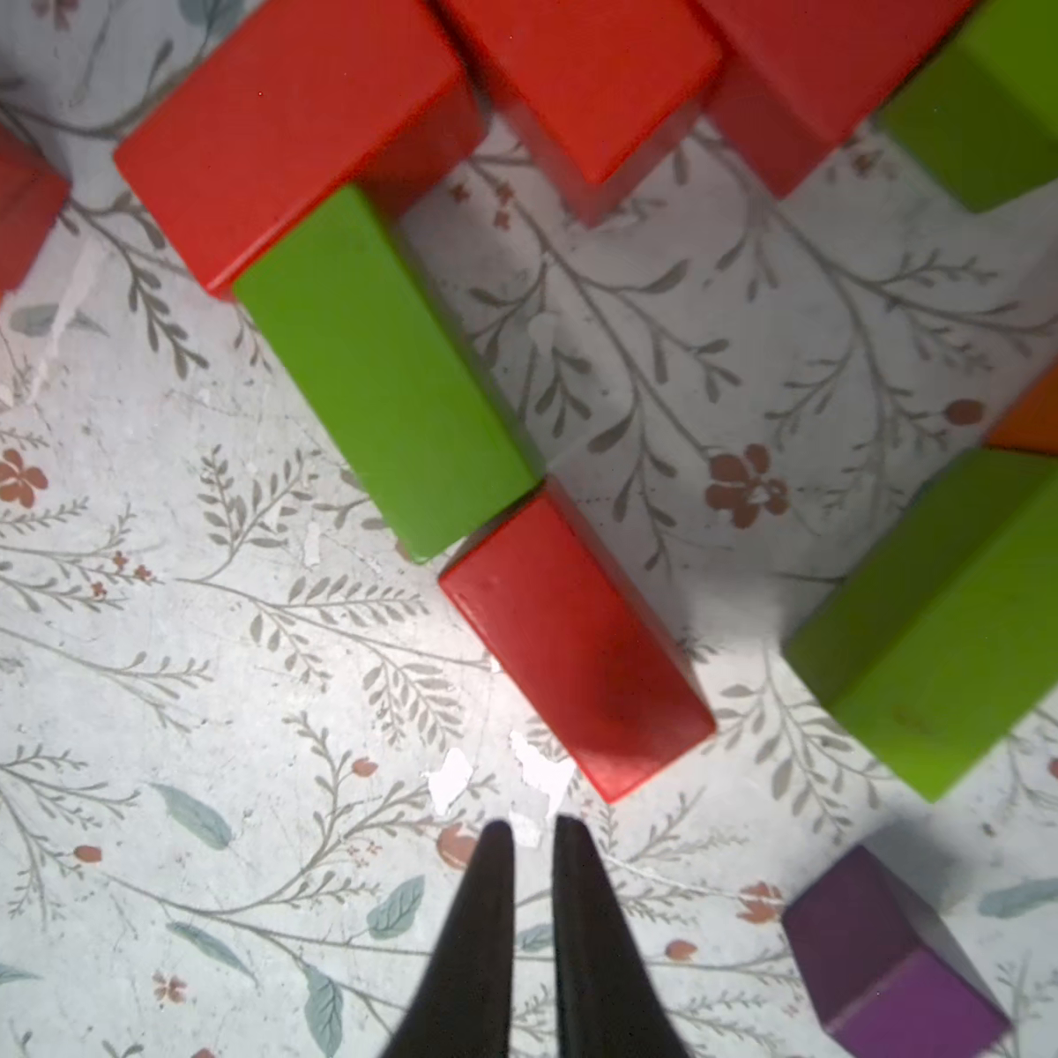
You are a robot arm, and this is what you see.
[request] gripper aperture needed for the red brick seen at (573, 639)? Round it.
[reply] 3 cm
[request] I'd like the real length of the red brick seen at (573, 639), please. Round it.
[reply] 6 cm
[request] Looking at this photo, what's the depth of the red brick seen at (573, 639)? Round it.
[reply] 12 cm
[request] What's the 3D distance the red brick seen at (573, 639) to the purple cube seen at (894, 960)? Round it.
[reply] 10 cm
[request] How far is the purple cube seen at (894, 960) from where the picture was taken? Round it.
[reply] 13 cm
